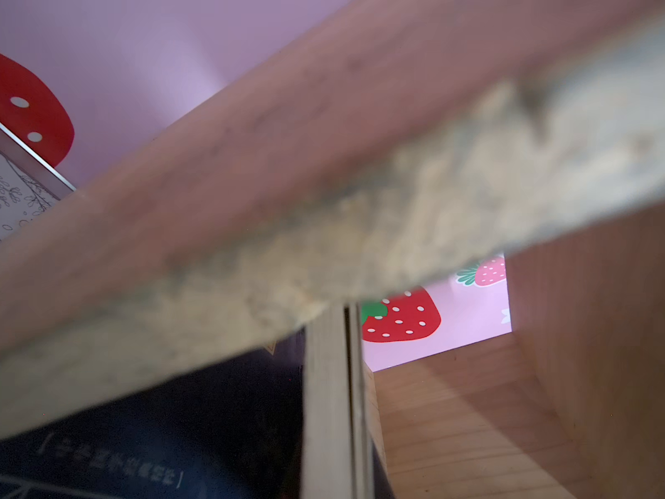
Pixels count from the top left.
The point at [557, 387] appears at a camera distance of 26.6 cm.
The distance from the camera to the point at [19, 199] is 28.4 cm.
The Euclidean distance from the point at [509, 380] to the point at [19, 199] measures 56.7 cm.
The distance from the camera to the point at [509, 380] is 33.2 cm.
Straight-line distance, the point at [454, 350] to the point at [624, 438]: 21.4 cm.
